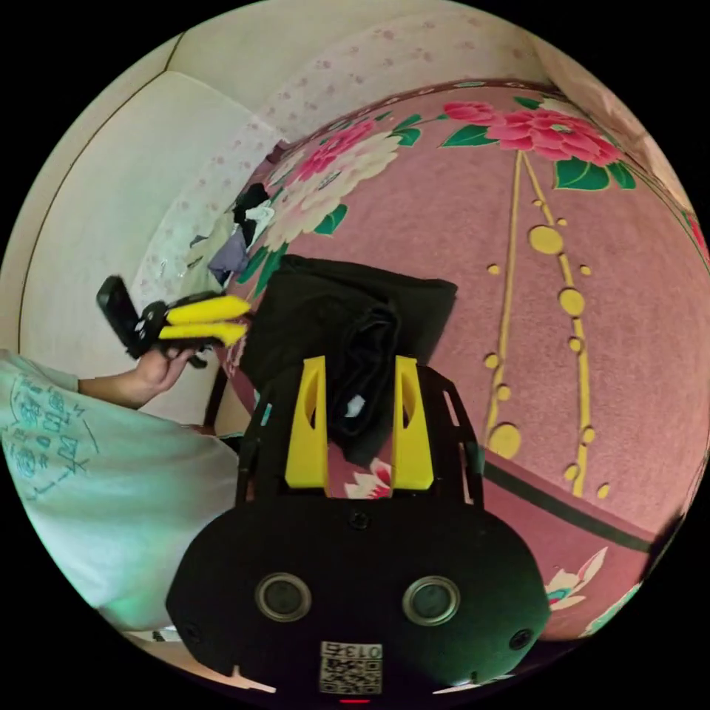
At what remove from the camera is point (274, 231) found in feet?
2.632

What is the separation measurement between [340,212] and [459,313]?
49.4 cm

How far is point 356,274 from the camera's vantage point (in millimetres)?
390

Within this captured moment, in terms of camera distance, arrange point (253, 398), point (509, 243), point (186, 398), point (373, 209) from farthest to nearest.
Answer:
point (186, 398) → point (253, 398) → point (373, 209) → point (509, 243)

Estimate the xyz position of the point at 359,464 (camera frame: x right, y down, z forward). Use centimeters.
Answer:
(0.4, 16.0, 30.2)

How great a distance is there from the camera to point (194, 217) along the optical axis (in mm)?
1461

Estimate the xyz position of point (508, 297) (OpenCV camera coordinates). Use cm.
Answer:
(21.7, -9.2, 24.2)

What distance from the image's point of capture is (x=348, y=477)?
1.085ft

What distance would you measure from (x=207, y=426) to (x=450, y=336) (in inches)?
154.39

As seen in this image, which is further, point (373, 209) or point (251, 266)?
point (251, 266)

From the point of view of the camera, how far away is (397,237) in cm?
38.1

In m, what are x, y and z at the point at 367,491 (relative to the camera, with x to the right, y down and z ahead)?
(0.018, 0.214, 0.304)

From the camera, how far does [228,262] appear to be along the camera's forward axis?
0.791 m

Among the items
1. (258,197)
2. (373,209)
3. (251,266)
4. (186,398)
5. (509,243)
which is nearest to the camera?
(509,243)

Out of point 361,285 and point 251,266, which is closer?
point 361,285

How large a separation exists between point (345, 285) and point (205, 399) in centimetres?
339.3

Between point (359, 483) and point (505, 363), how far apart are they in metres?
0.292

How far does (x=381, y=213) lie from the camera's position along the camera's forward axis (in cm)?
42.9

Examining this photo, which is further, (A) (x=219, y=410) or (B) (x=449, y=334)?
(A) (x=219, y=410)

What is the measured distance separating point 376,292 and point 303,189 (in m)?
0.902

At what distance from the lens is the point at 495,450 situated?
211mm

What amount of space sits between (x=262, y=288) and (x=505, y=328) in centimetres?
71.3

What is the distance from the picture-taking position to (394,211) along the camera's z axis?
1.337ft
